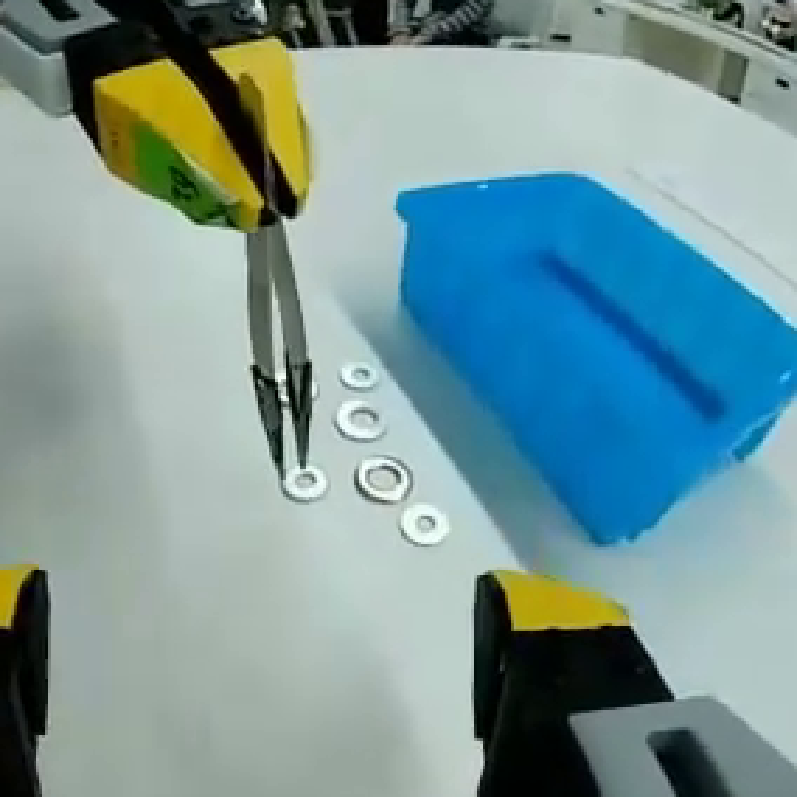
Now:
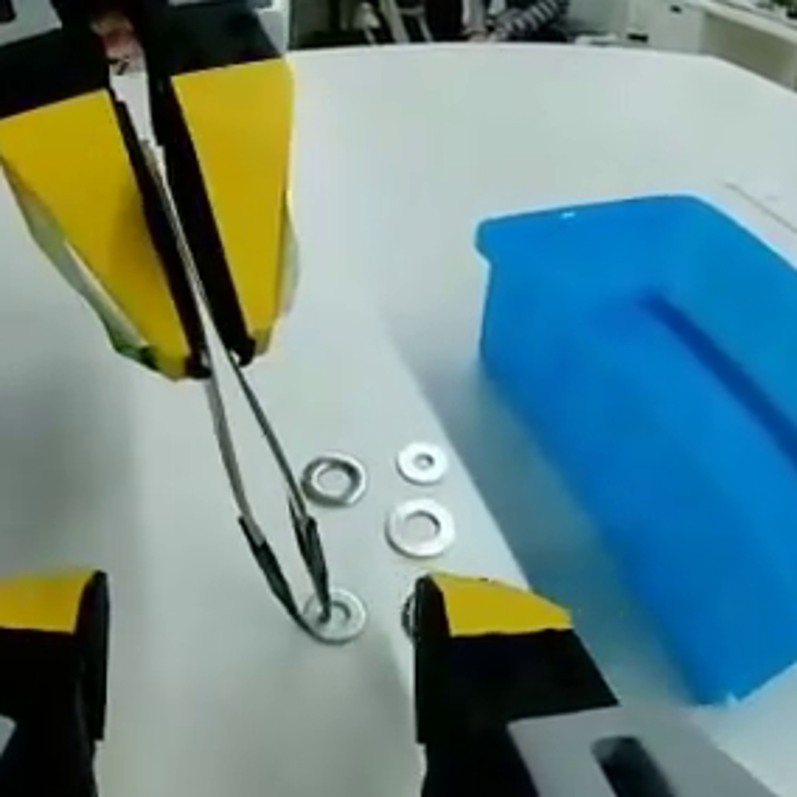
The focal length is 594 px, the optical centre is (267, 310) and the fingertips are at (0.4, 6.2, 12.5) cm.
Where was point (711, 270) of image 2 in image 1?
[593, 231]
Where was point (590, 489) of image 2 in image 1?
[494, 391]
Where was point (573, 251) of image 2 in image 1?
[480, 216]
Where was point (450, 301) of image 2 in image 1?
[374, 254]
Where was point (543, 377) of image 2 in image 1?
[454, 310]
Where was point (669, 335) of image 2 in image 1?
[557, 282]
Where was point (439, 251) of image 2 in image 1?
[364, 215]
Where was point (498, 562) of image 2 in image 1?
[426, 448]
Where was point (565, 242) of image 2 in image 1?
[474, 209]
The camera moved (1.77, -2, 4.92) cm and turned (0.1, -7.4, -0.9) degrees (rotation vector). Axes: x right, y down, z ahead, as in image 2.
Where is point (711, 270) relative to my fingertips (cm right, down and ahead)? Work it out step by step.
Same point in image 1: (593, 231)
Lens distortion: too large to triangulate
Depth by eye ≈ 19.4 cm
Right of the camera ≈ 18.3 cm
Down from the camera ≈ -1.6 cm
Offset = (right, down, depth) − fingertips = (18.3, -1.6, 19.4) − (0.4, 6.2, 12.5) = (17.9, -7.8, 6.9) cm
Would the fingertips close on that exact spot? no
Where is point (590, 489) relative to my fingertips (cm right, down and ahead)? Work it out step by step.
Same point in image 1: (494, 391)
Lens distortion: too large to triangulate
Depth by eye ≈ 14.6 cm
Right of the camera ≈ 9.2 cm
Down from the camera ≈ 5.1 cm
Offset = (right, down, depth) − fingertips = (9.2, 5.1, 14.6) − (0.4, 6.2, 12.5) = (8.8, -1.1, 2.1) cm
Would the fingertips close on that exact spot? no
